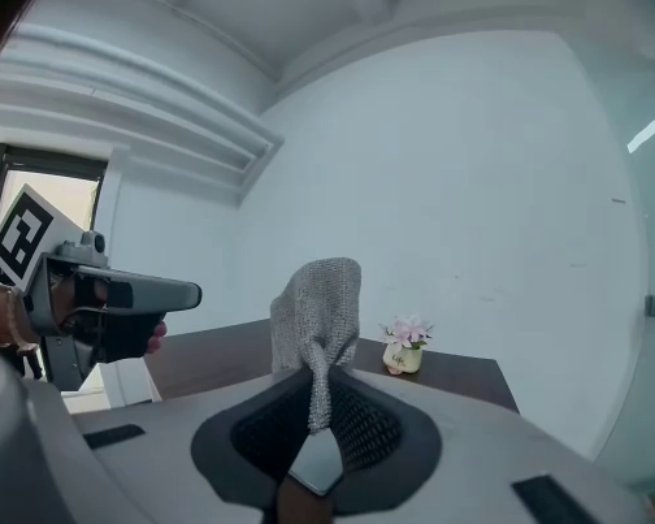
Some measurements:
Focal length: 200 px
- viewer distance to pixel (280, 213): 1353 mm
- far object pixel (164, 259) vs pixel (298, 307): pixel (164, 259)
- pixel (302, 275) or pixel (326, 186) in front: pixel (302, 275)
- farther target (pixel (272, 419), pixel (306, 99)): pixel (306, 99)
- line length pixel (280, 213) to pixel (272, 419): 1388 mm
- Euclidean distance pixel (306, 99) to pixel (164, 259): 1632 mm
